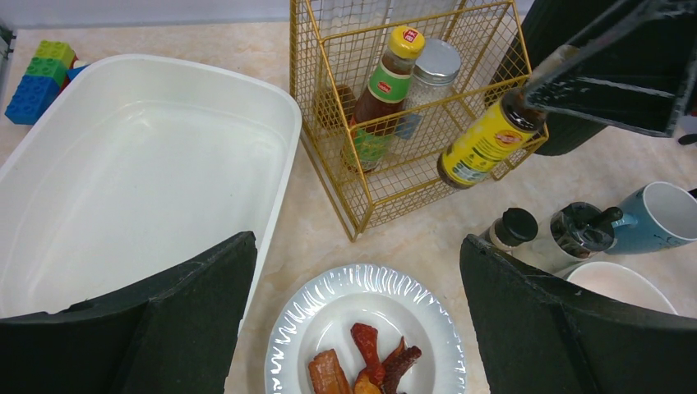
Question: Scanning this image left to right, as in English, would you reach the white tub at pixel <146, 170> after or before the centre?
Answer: Before

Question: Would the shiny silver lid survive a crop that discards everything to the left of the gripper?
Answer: Yes

